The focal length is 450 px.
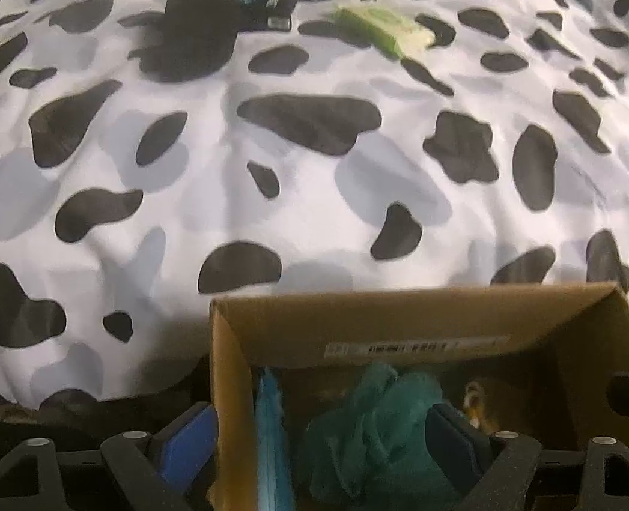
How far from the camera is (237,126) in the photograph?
31.0cm

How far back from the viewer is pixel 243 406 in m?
0.240

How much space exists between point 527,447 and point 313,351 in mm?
193

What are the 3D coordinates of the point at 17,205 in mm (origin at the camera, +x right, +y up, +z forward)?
(-203, 40, 257)

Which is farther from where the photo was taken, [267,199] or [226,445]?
[267,199]

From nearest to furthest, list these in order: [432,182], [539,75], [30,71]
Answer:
[432,182] → [30,71] → [539,75]

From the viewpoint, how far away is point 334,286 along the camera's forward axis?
0.275m

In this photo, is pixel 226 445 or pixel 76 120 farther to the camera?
pixel 76 120

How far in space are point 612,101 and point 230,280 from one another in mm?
446

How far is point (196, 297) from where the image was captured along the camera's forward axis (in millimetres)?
260

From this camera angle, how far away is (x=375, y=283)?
28.0 centimetres

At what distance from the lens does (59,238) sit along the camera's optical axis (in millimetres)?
252

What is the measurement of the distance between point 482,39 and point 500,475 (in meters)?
0.475

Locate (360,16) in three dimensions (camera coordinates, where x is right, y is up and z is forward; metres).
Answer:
(0.044, 0.244, 0.406)

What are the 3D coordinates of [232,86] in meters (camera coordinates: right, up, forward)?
(-0.065, 0.136, 0.337)

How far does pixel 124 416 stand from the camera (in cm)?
29.3

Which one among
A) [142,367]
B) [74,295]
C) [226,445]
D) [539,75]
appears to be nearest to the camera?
[226,445]

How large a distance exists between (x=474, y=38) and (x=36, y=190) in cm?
43.8

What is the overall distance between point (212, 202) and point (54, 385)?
0.176 meters

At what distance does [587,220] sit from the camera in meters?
0.312

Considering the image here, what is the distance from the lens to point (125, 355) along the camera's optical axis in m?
0.274

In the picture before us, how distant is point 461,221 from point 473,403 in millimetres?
138

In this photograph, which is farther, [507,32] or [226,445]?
[507,32]
